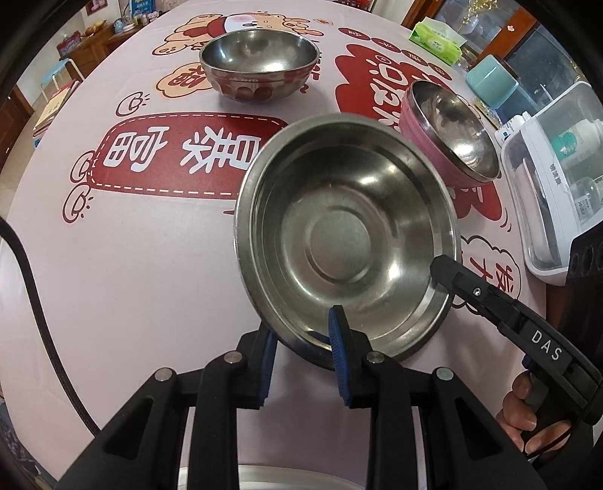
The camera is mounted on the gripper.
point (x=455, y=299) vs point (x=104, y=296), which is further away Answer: Point (x=455, y=299), I'd say.
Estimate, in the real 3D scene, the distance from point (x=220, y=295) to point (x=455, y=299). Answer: Estimated: 0.204 m.
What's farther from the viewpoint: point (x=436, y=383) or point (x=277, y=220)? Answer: Farther: point (x=277, y=220)
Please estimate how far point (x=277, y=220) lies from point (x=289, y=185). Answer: That's roughly 0.023 m.
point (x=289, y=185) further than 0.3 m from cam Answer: No
